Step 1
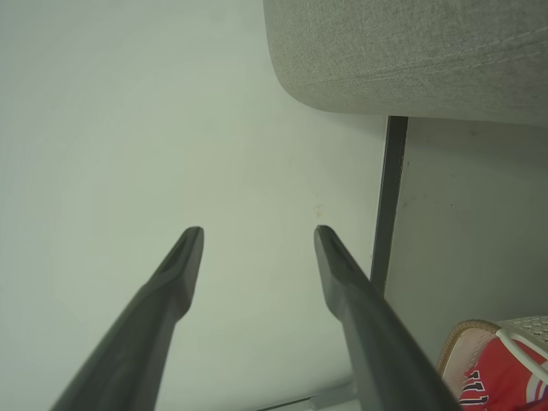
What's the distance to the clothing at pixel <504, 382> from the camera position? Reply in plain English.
35.2 cm or so.
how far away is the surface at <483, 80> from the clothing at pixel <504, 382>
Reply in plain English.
They're about 41.3 cm apart.
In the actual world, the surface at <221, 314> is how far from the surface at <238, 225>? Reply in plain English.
24.3 cm or so.
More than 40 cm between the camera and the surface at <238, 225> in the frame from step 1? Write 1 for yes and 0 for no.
1
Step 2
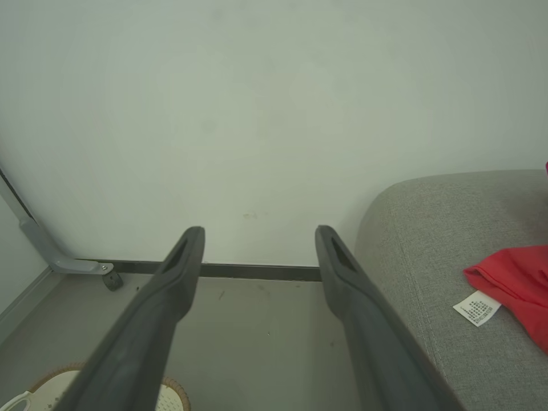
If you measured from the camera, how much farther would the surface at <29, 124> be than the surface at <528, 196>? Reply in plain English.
Close to 25.5 cm.
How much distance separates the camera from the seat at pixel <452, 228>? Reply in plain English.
Roughly 32.3 cm from the viewpoint.
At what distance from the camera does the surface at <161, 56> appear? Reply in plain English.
Close to 46.7 cm.
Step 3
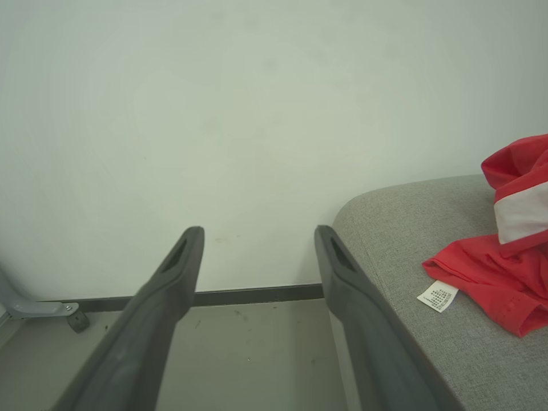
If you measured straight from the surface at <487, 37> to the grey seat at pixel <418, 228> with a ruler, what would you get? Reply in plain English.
Around 33.1 cm, point to point.
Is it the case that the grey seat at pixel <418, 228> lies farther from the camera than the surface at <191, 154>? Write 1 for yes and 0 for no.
0
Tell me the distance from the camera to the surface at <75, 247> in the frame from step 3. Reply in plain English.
The surface at <75, 247> in the frame from step 3 sits about 66.4 cm away.
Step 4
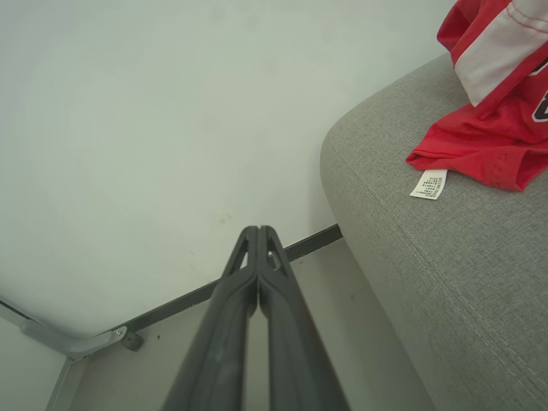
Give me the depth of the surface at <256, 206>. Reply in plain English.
About 62.4 cm.
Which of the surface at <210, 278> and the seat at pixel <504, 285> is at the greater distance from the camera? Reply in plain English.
the surface at <210, 278>
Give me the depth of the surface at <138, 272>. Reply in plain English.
The depth is 69.3 cm.
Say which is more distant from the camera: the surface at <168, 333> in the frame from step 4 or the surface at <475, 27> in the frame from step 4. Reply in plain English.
Probably the surface at <168, 333> in the frame from step 4.
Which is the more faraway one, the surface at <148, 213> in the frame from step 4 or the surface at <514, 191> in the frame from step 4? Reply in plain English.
The surface at <148, 213> in the frame from step 4, I'd say.
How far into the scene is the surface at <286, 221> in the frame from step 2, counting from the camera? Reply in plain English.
Roughly 62.4 cm from the viewpoint.
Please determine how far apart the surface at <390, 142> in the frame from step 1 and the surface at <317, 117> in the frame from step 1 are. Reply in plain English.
I get 18.5 cm.
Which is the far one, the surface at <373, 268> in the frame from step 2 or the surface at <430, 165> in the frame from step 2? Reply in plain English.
Probably the surface at <430, 165> in the frame from step 2.
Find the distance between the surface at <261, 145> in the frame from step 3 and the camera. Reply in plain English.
I'd estimate 52.2 cm.
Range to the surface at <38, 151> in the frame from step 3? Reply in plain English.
About 54.8 cm from the camera.
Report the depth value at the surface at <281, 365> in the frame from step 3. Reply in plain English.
About 56.5 cm.
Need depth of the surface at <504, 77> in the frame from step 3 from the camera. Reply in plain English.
The surface at <504, 77> in the frame from step 3 sits about 44.2 cm away.
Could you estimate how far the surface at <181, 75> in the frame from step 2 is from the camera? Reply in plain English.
It's 48.2 cm away.
